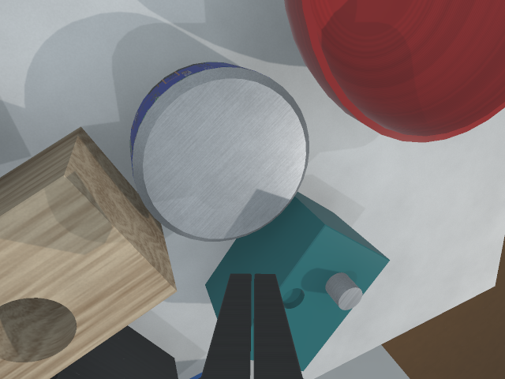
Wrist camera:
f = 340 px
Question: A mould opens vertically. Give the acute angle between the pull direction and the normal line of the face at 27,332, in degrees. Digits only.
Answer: 90

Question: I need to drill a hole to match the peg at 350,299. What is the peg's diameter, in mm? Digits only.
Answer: 14

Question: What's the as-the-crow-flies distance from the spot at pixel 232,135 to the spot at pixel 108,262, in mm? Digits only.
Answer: 72

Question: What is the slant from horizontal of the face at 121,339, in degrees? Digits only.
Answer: 90

